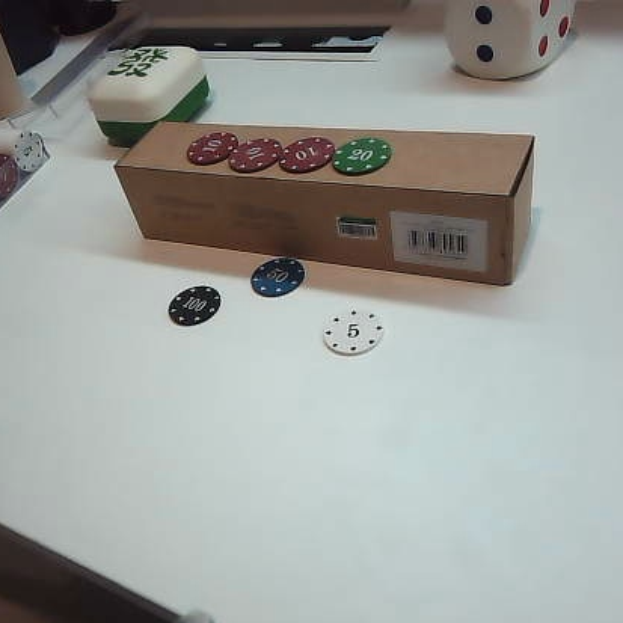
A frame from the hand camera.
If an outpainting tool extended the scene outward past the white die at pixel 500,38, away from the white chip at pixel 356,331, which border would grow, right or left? right
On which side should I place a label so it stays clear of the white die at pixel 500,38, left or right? left
